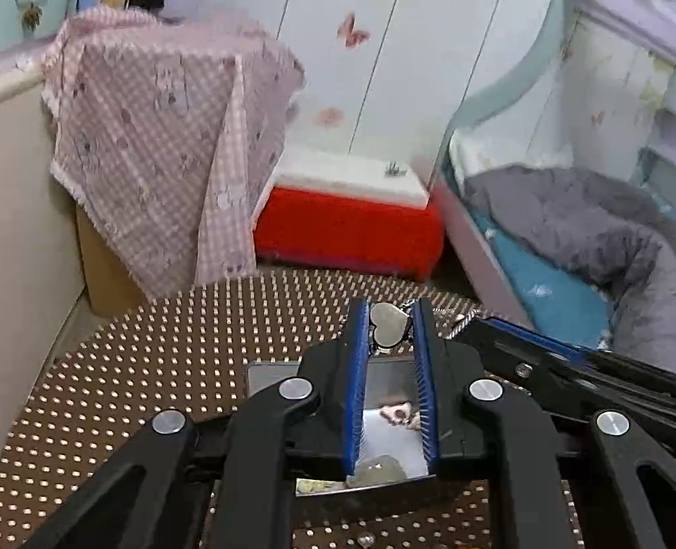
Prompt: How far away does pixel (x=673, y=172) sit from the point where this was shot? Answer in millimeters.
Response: Somewhere near 1511 mm.

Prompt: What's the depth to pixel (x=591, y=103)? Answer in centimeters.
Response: That's 151 cm.

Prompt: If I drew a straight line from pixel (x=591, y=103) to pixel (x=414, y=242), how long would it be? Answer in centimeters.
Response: About 107 cm apart.

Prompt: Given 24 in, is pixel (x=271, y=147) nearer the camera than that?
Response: no

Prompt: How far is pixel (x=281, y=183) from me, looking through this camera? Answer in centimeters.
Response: It's 138 cm away.

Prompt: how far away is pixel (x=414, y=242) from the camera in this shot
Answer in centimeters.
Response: Approximately 150 cm.

